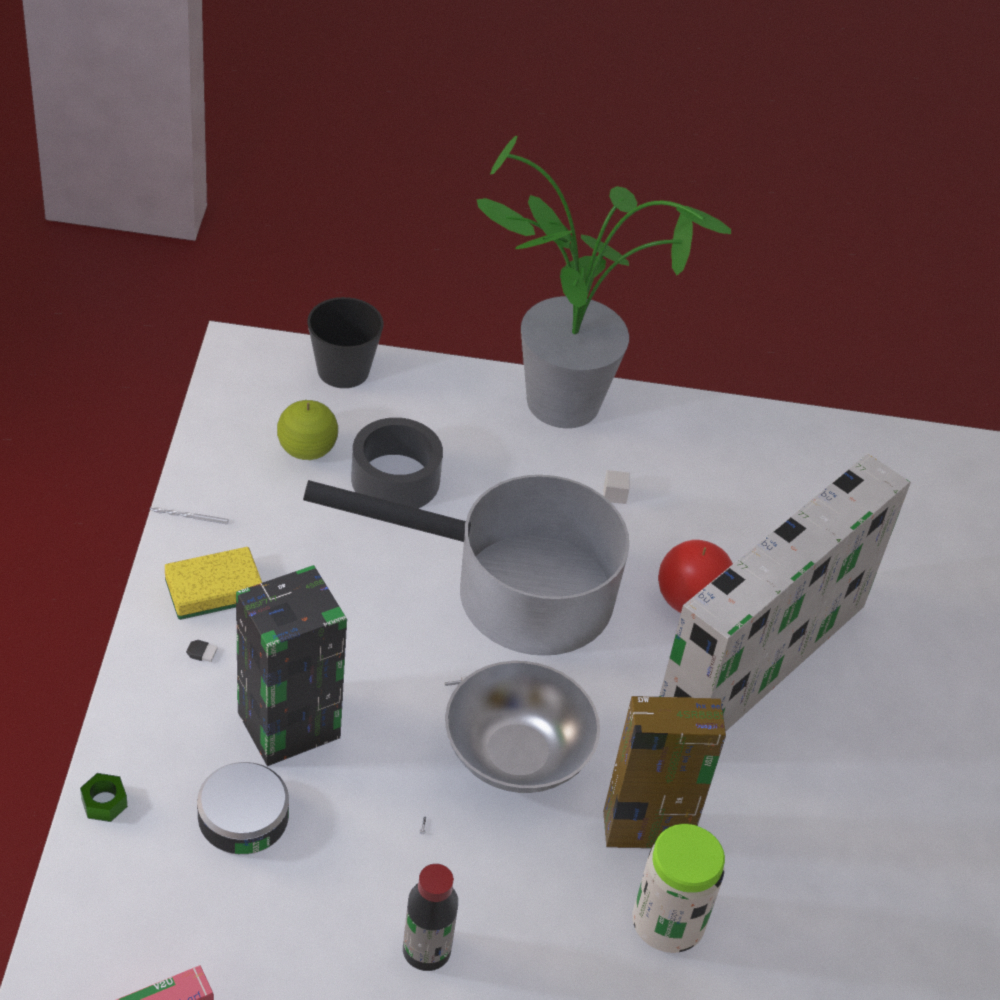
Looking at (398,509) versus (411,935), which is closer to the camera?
(411,935)

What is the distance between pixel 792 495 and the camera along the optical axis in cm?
211.3

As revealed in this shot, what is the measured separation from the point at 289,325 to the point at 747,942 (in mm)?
1814

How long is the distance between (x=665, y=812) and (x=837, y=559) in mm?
306

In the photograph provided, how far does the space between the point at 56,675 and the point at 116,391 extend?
1.957ft

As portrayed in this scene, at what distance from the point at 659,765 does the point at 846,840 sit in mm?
250

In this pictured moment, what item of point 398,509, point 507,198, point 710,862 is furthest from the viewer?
point 507,198

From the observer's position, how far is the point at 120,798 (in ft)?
5.69

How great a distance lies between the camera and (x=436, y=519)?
1.90 meters

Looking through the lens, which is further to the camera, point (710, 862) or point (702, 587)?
point (702, 587)

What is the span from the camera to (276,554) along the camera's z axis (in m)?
1.98

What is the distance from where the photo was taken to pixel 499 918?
1.71 m

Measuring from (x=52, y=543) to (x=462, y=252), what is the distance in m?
0.99

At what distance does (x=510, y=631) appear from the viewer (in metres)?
1.90

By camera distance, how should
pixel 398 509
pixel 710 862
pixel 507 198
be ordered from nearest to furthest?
pixel 710 862, pixel 398 509, pixel 507 198

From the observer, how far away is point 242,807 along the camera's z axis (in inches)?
67.87

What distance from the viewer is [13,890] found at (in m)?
2.48

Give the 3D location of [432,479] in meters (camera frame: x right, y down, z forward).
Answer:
(-0.073, -0.022, 2.028)

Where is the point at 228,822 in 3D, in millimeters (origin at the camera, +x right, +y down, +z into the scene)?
(-249, 296, 1711)

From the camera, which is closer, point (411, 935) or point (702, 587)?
point (411, 935)

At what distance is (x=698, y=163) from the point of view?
3710 mm

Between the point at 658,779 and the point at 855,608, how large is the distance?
402mm

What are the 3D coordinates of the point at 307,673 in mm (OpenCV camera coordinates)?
(-178, 160, 1721)
